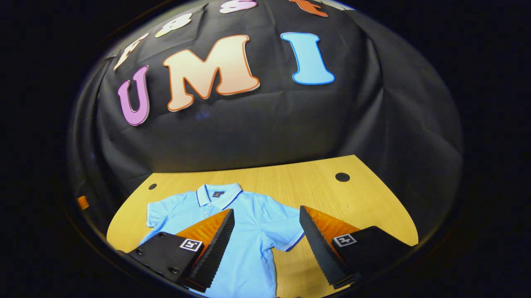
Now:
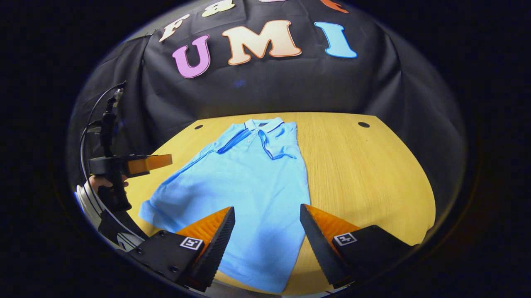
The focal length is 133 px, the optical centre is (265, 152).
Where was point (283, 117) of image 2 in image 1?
[243, 179]
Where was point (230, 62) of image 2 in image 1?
[170, 107]
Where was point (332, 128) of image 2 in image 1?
[304, 194]
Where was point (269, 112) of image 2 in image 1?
[227, 169]
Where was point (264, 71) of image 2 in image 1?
[213, 117]
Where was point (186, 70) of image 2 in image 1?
[129, 115]
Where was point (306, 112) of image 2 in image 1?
[270, 165]
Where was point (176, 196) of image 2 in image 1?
out of view
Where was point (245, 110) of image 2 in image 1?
[199, 167]
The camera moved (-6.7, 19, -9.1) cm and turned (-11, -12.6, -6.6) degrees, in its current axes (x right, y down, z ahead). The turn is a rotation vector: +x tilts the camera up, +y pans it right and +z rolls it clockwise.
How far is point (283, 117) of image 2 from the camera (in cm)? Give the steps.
In image 1: (243, 179)
Lens distortion: too large to triangulate
Depth ≈ 58.5 cm
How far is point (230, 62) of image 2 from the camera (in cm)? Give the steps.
In image 1: (170, 107)
Lens distortion: too large to triangulate
Depth ≈ 49.1 cm
